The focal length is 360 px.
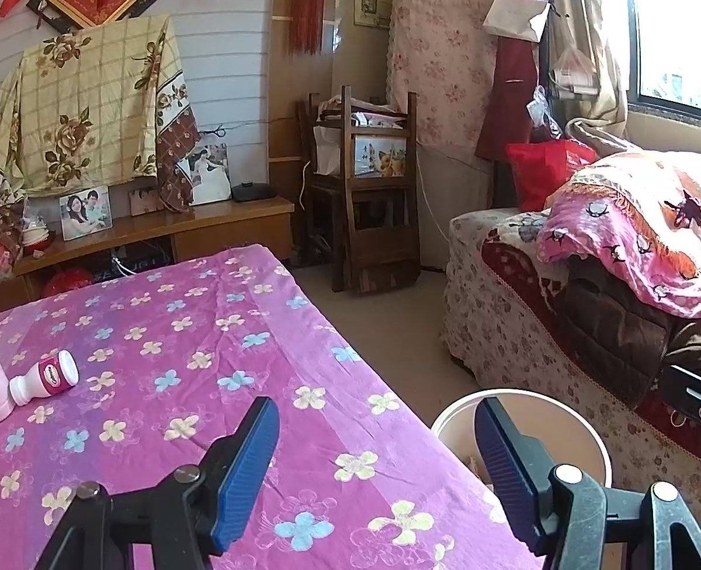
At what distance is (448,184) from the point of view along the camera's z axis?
1.64 metres

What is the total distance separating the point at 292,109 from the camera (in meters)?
1.66

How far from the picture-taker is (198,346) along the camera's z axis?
462 millimetres

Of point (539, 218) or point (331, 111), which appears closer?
point (539, 218)

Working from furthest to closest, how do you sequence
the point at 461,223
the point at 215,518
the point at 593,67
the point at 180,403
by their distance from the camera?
the point at 593,67 → the point at 461,223 → the point at 180,403 → the point at 215,518

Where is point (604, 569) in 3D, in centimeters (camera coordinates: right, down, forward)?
(53.6, 60.0, 42.9)

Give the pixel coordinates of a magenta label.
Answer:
(47, 376)

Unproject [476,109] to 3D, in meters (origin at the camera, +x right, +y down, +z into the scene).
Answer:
(0.580, -0.849, 1.487)

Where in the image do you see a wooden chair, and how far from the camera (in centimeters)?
(370,202), 157.1 centimeters

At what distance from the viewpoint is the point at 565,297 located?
0.63 meters

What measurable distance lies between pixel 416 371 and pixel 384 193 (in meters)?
0.83

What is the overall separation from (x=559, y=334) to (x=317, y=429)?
571mm

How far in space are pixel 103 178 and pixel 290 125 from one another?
949 mm

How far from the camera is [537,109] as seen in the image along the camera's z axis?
3.571 feet

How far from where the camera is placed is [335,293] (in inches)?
63.49

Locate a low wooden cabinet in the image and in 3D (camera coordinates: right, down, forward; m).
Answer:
(200, 225), at (-0.613, -0.247, 1.367)

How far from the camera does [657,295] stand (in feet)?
1.68

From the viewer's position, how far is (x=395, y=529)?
0.749 feet

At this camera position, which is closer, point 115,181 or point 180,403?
point 180,403

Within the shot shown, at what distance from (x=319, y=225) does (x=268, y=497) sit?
63.04 inches

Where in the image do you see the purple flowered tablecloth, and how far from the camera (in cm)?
(259,354), 44.9 cm
